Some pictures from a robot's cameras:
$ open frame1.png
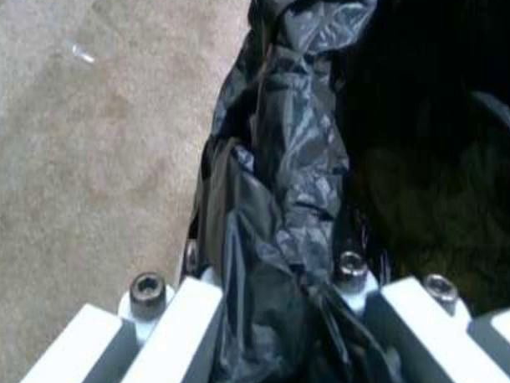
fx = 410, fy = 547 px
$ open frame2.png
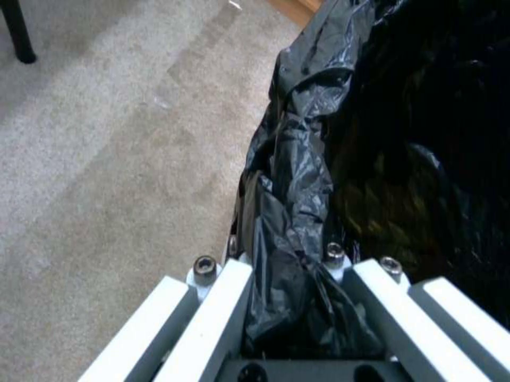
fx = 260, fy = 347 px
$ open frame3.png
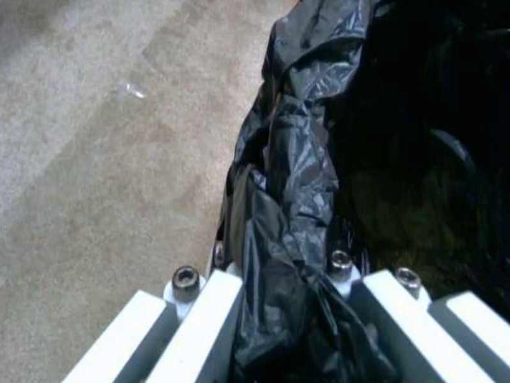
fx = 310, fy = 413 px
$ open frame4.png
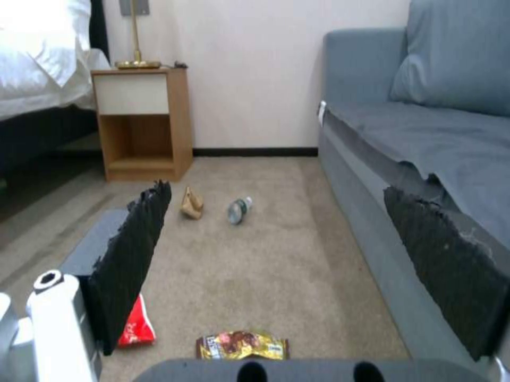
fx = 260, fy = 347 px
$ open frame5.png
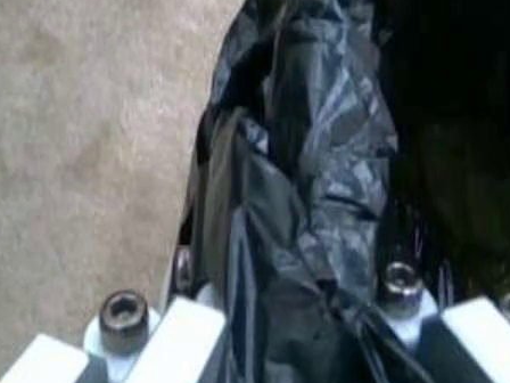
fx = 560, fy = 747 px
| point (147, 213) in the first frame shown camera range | 49.0 centimeters |
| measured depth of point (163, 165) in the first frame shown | 52.7 centimeters |
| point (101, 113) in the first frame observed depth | 51.8 centimeters |
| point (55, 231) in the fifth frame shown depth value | 45.4 centimeters |
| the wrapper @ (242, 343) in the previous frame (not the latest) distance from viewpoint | 56.9 centimeters |
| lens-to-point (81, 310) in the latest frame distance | 44.0 centimeters |
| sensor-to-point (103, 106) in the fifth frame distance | 51.8 centimeters |
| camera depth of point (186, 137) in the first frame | 56.1 centimeters |
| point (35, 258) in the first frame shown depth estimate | 41.4 centimeters |
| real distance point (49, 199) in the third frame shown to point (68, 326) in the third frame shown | 13.2 centimeters |
